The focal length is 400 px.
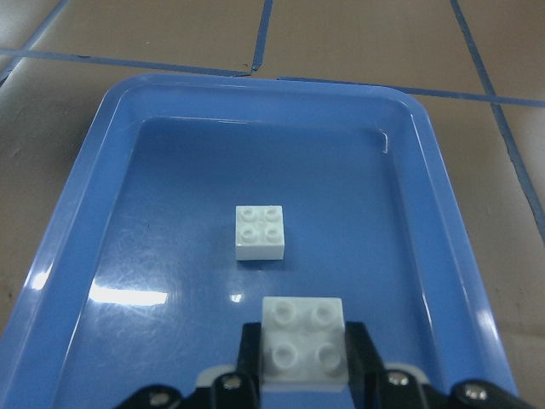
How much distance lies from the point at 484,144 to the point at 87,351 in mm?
352

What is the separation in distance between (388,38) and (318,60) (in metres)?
0.097

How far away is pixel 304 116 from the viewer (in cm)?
35.3

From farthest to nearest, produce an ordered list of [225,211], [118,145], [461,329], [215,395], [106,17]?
1. [106,17]
2. [118,145]
3. [225,211]
4. [461,329]
5. [215,395]

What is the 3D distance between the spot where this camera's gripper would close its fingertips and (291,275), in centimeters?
10.6

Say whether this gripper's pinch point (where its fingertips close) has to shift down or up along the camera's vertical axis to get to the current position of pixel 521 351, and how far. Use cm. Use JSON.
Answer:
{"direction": "down", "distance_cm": 3.3}

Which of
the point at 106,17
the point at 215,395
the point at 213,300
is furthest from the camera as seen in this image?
the point at 106,17

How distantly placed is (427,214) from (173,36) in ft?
1.088

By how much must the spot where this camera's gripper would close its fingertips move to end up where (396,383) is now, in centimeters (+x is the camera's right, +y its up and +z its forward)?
(2.3, 0.7, -4.8)

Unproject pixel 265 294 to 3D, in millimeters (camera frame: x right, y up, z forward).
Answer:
(-6, -58, 256)

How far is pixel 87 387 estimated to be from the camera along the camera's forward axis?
0.218 m

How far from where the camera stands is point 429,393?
10.7 cm

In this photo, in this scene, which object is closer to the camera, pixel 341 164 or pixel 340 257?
pixel 340 257

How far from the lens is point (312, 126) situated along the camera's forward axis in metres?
0.356

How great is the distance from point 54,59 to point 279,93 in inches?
9.47

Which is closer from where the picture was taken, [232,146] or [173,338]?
[173,338]

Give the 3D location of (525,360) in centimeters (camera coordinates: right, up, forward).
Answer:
(15.3, -9.5, 24.0)

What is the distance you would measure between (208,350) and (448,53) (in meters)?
0.404

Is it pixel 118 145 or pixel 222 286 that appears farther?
pixel 118 145

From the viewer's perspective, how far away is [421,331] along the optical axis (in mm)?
246

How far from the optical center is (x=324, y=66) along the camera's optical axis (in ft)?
1.363

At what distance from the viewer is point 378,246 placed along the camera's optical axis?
0.927 feet

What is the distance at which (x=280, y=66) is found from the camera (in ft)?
1.350

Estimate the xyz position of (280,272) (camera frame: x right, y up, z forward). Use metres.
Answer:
(0.004, -0.046, 0.267)

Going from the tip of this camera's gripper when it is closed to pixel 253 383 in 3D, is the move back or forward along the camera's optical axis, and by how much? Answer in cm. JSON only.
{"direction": "back", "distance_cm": 4.1}

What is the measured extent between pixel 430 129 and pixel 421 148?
0.95 inches

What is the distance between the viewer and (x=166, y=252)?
272 millimetres
